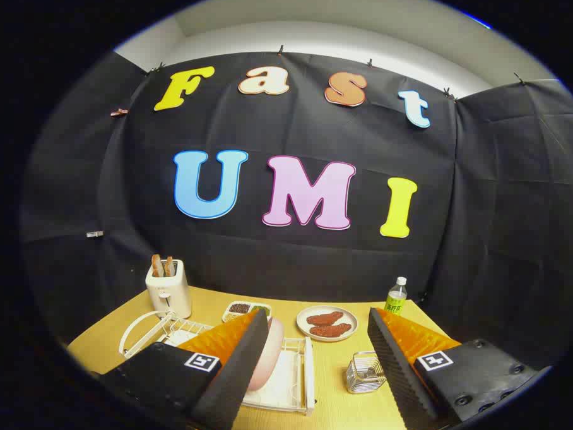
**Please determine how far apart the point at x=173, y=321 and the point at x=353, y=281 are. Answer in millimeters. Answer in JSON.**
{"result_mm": 737}

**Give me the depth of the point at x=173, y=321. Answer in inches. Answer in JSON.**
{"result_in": 19.6}

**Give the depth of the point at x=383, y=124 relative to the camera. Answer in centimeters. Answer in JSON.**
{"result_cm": 78.9}

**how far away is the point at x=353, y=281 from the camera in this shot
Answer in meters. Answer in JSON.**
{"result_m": 0.820}

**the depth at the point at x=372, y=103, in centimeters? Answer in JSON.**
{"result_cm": 78.2}

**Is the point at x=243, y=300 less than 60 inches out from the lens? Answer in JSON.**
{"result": true}

